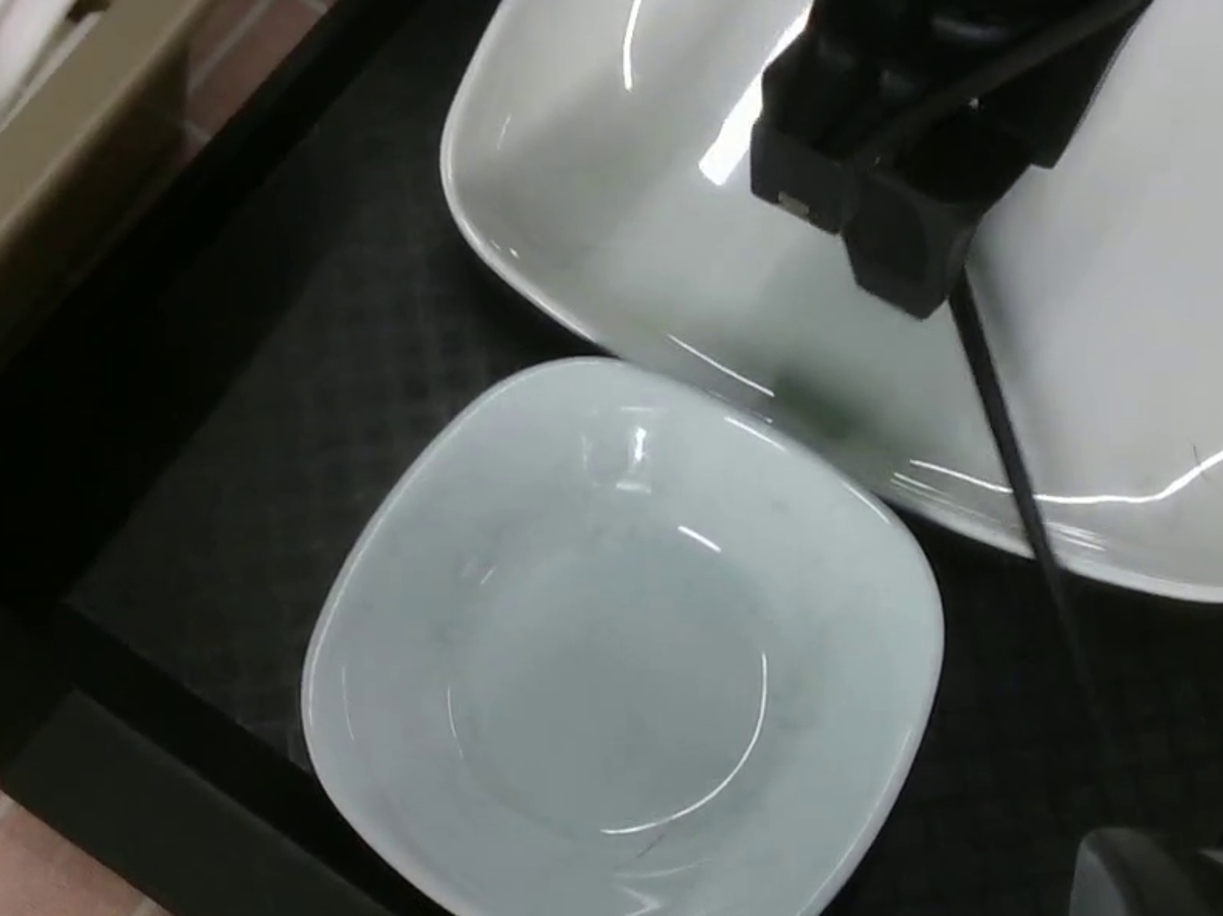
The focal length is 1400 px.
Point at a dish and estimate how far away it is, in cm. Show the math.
Location: (619, 684)
Endpoints: (361, 532), (881, 826)
Size in pixels = √((881 - 361)² + (826 - 532)²) = 597 px
Actual size ≈ 12.9 cm
Depth = focal length · actual size / size in pixels = 1400 · 12.9 / 597 = 30.3 cm
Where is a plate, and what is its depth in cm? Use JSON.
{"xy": [1209, 357], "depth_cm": 35.6}
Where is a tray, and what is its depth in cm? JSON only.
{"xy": [171, 513], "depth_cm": 33.2}
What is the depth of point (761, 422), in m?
0.320
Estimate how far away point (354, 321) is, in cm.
34.7
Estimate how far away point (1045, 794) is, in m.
0.333
